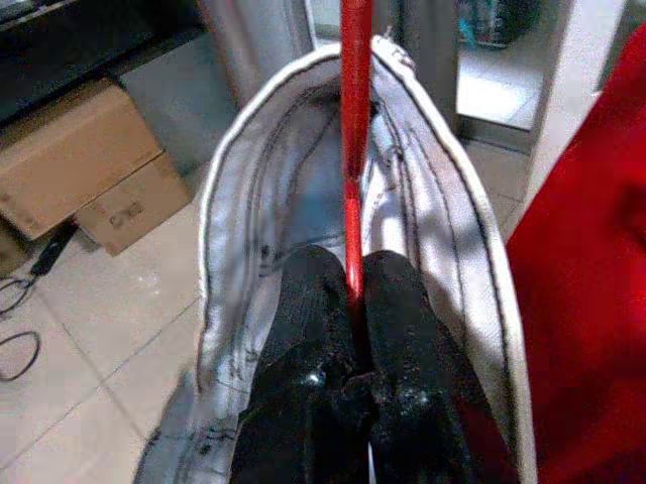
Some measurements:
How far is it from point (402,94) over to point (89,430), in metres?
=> 1.048 m
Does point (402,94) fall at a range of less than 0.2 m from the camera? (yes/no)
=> yes
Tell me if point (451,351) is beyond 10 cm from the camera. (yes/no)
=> no
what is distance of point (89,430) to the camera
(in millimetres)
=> 880 mm
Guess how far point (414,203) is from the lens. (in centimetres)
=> 11.6 cm
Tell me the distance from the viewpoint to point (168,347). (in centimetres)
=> 97.1 cm
